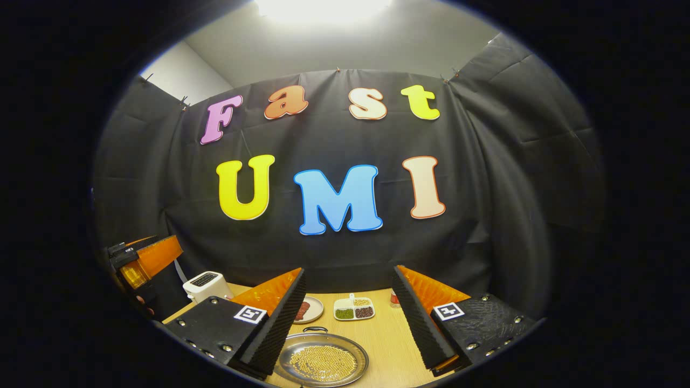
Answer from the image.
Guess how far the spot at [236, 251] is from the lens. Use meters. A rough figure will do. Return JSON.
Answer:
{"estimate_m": 0.68}
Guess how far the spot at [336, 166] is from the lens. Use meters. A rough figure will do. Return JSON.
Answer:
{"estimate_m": 0.66}
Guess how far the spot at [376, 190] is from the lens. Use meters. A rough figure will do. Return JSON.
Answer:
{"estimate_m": 0.66}
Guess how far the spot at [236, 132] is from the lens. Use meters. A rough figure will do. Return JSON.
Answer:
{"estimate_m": 0.64}
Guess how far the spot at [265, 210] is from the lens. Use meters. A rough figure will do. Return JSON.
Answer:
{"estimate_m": 0.68}
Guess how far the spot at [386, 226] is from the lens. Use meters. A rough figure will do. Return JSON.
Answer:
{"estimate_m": 0.67}
